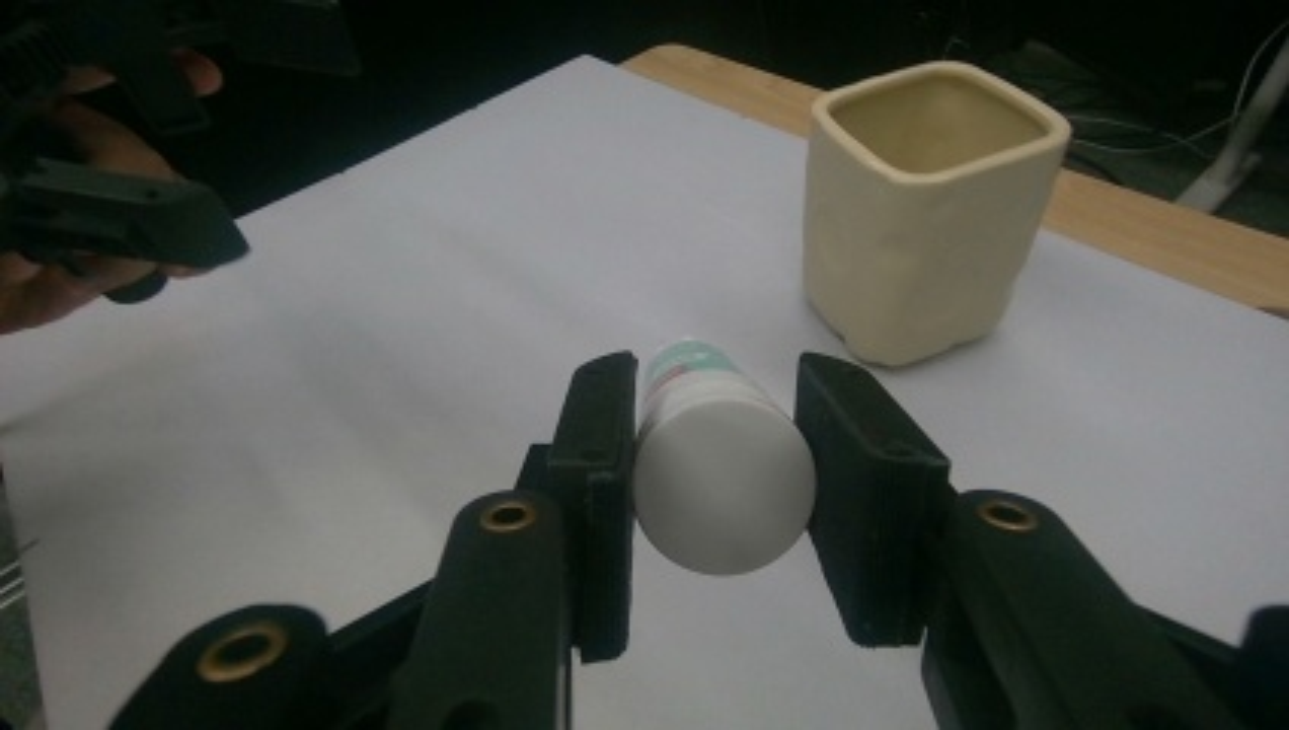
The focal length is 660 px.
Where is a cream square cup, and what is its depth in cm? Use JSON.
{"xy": [925, 208], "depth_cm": 24.4}
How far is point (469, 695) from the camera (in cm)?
4.5
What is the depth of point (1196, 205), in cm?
133.1
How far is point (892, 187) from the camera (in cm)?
24.2
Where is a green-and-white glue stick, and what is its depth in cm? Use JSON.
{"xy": [718, 469], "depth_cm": 8.3}
